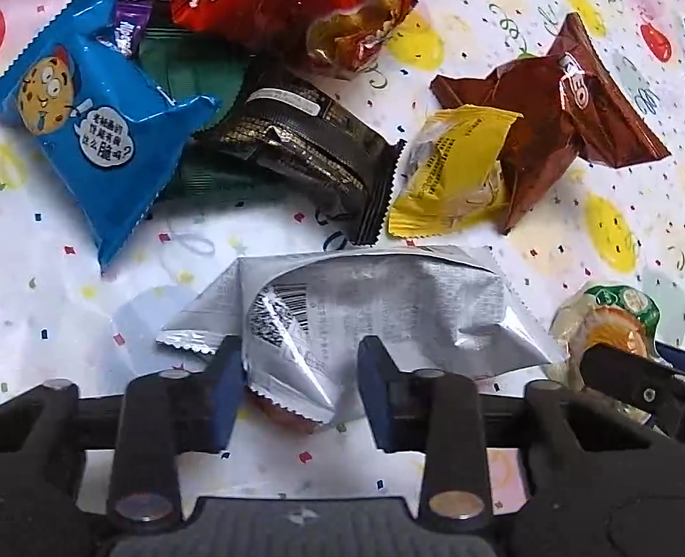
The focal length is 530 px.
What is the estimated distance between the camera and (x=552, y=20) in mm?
327

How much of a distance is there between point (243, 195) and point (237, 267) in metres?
0.046

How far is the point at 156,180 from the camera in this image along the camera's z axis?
156 mm

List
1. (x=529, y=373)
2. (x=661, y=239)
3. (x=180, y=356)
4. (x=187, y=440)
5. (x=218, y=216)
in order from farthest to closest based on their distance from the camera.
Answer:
(x=661, y=239), (x=529, y=373), (x=218, y=216), (x=180, y=356), (x=187, y=440)

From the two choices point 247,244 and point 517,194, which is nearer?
point 247,244

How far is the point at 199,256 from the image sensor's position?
18.7 centimetres

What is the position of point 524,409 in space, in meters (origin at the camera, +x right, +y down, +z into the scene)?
(0.036, 0.026, 0.099)

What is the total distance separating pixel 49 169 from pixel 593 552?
19.7 centimetres

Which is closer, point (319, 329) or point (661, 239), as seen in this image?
point (319, 329)

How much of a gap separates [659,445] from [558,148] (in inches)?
6.85

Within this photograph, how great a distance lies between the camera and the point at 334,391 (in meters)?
0.151

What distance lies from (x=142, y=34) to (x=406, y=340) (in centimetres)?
16.0

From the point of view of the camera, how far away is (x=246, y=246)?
19.4cm

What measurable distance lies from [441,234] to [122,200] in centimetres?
13.4

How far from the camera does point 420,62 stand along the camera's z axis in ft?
0.854

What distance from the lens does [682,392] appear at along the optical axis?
5.94 inches

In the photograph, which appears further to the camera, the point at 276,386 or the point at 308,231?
the point at 308,231

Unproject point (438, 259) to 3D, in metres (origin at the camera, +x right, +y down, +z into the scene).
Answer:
(0.032, -0.006, 0.175)

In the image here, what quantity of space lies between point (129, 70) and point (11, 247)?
75 millimetres

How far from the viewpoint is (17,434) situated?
0.260 ft

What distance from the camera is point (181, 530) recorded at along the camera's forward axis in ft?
0.191

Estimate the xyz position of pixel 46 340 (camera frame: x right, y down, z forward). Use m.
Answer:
(-0.097, 0.023, 0.157)

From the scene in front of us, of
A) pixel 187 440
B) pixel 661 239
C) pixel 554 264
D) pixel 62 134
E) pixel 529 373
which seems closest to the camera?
pixel 187 440
